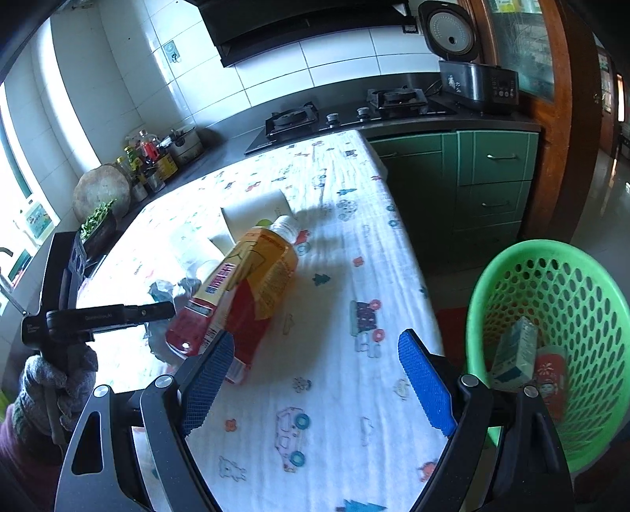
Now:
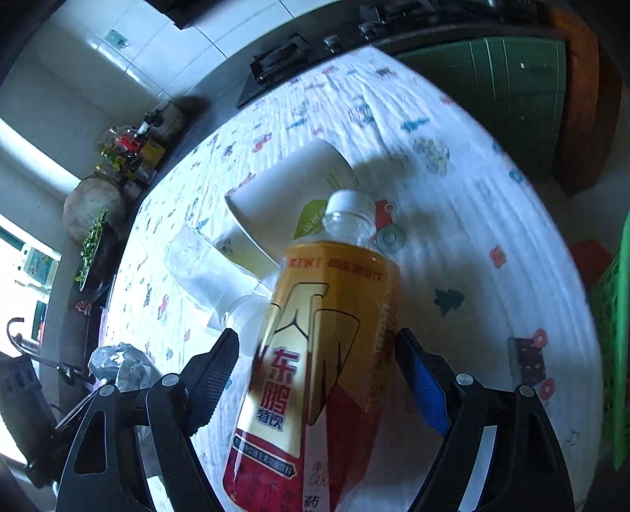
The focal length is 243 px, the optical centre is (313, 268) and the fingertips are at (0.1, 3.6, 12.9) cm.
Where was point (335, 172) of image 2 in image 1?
[281, 208]
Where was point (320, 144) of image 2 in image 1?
[277, 191]
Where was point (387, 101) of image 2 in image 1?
[338, 174]
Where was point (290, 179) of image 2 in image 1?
[256, 205]
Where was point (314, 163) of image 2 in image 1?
[270, 200]
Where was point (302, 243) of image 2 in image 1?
[251, 229]
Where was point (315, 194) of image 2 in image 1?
[267, 217]
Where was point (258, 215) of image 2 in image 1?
[235, 219]
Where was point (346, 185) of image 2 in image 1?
[285, 214]
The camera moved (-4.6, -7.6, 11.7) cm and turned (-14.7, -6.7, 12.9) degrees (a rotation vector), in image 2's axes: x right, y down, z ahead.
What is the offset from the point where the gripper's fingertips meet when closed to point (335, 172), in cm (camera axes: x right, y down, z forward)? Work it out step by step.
Same point in image 1: (281, 208)
Lens distortion: too large to triangulate
Estimated depth ≈ 15.4 cm
Right of the camera ≈ 1.4 cm
Down from the camera ≈ -6.4 cm
Offset = (right, down, depth) − fingertips = (1.4, -6.4, 15.4) − (0.1, 3.6, 12.9) = (1.3, -10.0, 2.5) cm
Would the fingertips close on that exact spot? no
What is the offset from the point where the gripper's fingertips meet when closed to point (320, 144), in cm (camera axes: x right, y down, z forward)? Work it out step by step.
Same point in image 1: (277, 191)
Lens distortion: too large to triangulate
Estimated depth ≈ 15.6 cm
Right of the camera ≈ 0.5 cm
Down from the camera ≈ -8.8 cm
Offset = (right, down, depth) − fingertips = (0.5, -8.8, 15.6) − (0.1, 3.6, 12.9) = (0.4, -12.4, 2.7) cm
Would the fingertips close on that exact spot? no
